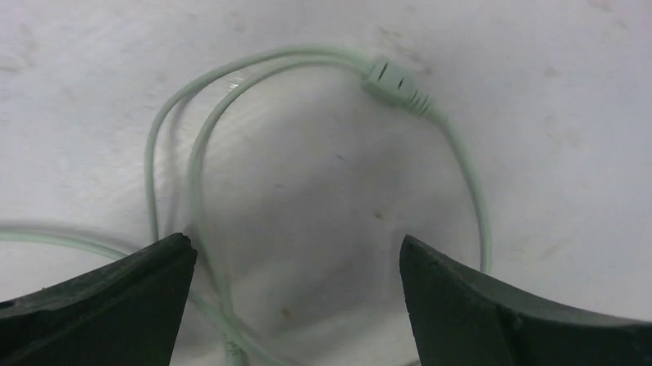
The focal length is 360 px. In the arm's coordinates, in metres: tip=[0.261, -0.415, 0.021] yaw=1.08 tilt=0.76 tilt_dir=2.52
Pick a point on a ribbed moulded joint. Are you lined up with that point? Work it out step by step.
Ribbed moulded joint: at (398, 84)
Spot straight below the gripper: (291, 238)
Gap right in the image ≈ 0.044 m
Gap up in the image ≈ 0.064 m
Image right, in the arm's axes = (cos(yaw), sin(yaw)) = (cos(1.08), sin(1.08)) = (0.471, 0.882)
Image up, in the arm's axes = (-sin(yaw), cos(yaw)) = (-0.882, 0.471)
Move = gap right * image right + gap up * image up = 0.044 * (0.471, 0.882) + 0.064 * (-0.882, 0.471) = (-0.036, 0.069) m
Target = tip + move = (0.261, -0.415) + (-0.036, 0.069) = (0.225, -0.346) m
Distance to move = sqrt((-0.036)^2 + 0.069^2) = 0.078 m
Lined up (within 0.02 m)? 0.078 >= 0.02, so no
